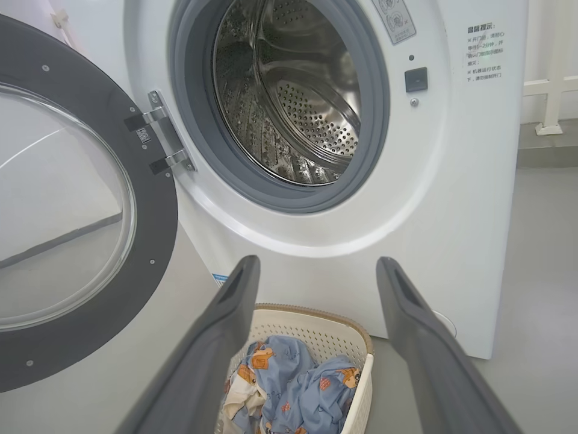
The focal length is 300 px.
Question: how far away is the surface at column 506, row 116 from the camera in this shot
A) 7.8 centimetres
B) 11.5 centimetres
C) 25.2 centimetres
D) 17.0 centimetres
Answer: C

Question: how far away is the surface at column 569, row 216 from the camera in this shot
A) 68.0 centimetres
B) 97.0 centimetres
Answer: A

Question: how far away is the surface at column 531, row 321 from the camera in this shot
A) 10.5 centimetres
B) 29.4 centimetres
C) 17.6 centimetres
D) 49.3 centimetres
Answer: D

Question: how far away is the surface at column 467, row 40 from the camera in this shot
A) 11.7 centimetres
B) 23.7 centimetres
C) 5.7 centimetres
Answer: B

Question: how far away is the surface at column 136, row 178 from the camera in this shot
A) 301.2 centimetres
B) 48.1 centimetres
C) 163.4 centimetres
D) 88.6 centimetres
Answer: B

